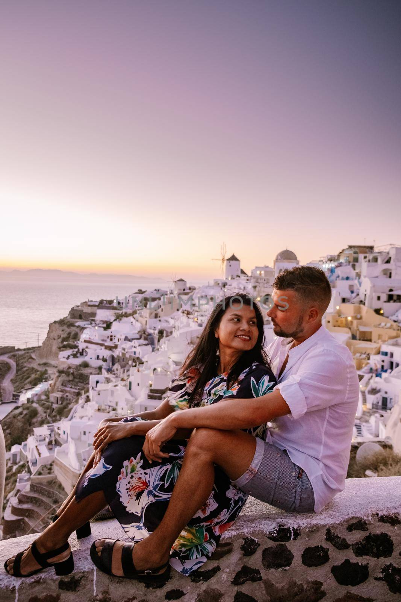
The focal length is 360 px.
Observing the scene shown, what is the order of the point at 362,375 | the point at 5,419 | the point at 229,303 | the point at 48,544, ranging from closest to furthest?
the point at 48,544 → the point at 229,303 → the point at 362,375 → the point at 5,419

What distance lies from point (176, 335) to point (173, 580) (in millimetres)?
16263

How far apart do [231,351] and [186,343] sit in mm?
13862

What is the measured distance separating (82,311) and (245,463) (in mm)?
40380

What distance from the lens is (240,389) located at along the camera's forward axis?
4.51 feet

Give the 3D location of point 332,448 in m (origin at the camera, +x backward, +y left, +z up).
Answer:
(-1.35, -0.49, -0.55)

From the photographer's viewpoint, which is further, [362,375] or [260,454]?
[362,375]

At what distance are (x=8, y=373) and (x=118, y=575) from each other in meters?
33.8

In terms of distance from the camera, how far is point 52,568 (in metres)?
1.18

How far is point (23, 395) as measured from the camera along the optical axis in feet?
72.3

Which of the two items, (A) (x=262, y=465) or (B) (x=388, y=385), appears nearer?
(A) (x=262, y=465)

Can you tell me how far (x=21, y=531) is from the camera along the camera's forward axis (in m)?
8.84

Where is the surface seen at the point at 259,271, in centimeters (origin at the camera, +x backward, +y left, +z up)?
(-2862, -464, 229)

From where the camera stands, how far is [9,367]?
31625 millimetres

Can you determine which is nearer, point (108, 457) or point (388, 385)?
point (108, 457)

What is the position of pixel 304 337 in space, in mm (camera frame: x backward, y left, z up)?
(-1494, -425, -150)

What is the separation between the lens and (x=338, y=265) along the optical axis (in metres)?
27.3

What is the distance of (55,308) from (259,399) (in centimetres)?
5779

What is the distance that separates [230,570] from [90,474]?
23.1 inches

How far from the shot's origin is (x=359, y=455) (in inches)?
214

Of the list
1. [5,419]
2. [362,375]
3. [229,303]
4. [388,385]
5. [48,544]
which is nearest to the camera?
[48,544]

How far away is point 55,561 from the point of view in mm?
1161

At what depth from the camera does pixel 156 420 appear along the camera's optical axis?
1.52 meters
